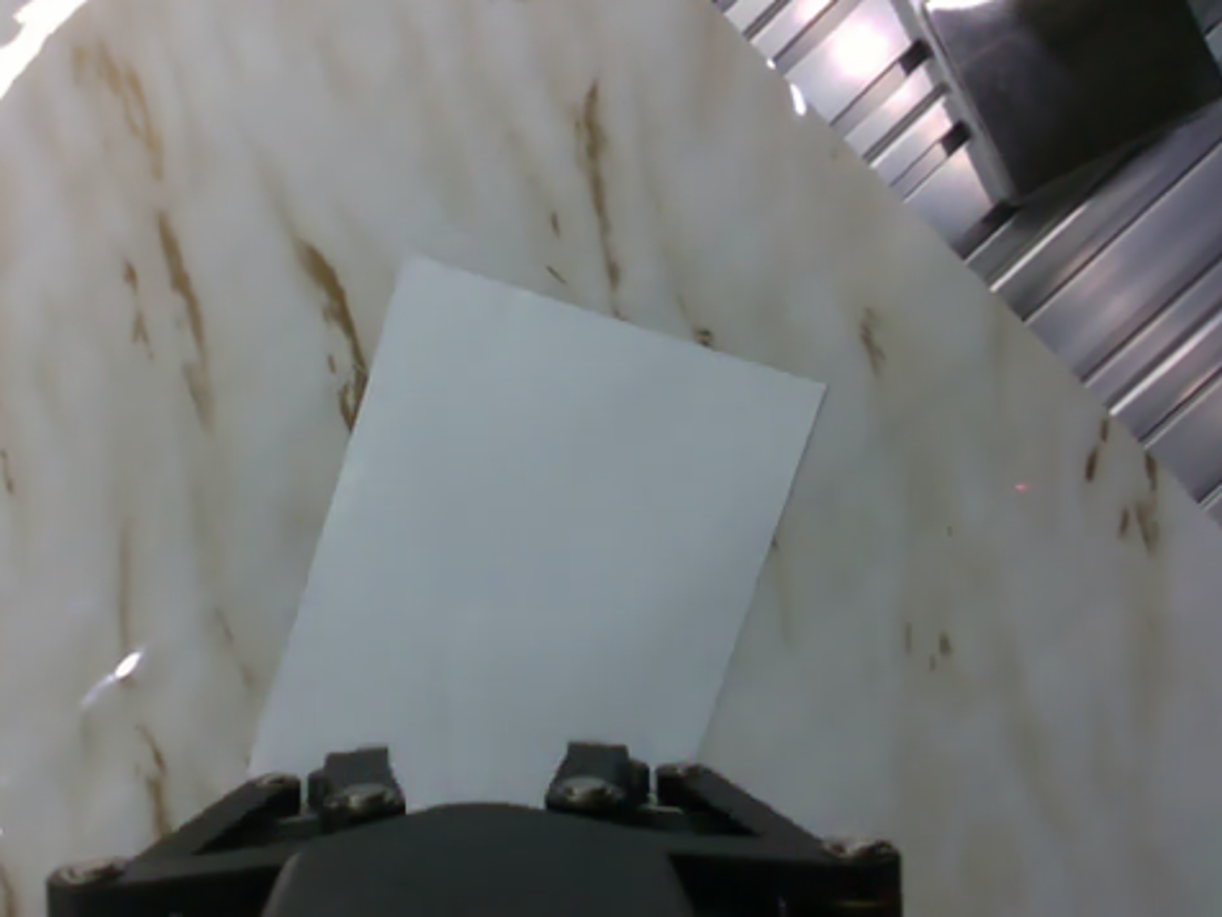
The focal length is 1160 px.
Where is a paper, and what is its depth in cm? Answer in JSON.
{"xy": [576, 450], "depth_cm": 55.8}
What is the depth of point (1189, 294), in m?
0.530
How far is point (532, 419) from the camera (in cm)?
55.8
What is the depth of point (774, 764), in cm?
56.3
